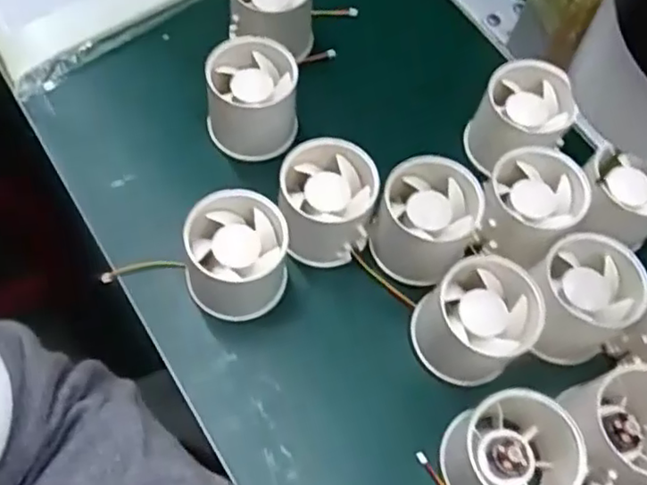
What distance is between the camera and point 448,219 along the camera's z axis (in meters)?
0.362

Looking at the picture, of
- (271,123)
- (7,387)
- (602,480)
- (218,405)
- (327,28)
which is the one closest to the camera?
(7,387)

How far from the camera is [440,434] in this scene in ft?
1.125

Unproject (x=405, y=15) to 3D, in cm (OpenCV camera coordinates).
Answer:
(5.7, -15.8, 47.0)

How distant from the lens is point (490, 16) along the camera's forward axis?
47.5cm

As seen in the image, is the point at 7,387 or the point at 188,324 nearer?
the point at 7,387

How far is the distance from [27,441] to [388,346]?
187mm

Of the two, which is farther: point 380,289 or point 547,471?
point 380,289

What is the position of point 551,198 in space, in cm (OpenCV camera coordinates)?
(12.3, -2.4, 36.7)

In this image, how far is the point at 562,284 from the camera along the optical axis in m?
0.346

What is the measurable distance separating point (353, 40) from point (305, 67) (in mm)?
41

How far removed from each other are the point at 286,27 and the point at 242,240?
153 millimetres

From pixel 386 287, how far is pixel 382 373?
0.162 feet

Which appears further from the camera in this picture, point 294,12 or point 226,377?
point 294,12

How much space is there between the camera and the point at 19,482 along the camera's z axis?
0.842 feet

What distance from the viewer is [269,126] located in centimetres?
38.4

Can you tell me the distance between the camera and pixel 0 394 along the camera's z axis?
246 mm

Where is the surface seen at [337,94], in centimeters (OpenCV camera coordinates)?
(1.0, -10.2, 46.0)

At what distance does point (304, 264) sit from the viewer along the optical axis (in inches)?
14.84

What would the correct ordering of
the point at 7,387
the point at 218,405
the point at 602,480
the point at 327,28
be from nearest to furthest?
1. the point at 7,387
2. the point at 602,480
3. the point at 218,405
4. the point at 327,28

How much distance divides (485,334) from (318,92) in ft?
0.688

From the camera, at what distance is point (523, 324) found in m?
0.335

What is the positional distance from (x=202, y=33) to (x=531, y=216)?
0.256m
